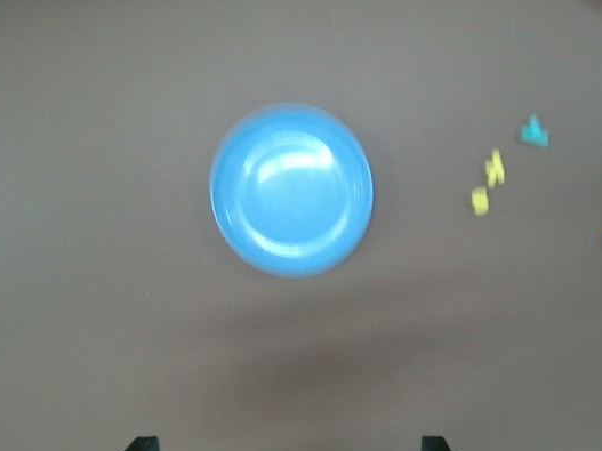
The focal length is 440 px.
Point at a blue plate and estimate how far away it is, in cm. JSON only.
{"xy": [291, 190], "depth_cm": 55.4}
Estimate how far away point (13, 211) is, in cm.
56.7
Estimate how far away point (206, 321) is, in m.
0.59
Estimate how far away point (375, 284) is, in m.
0.58
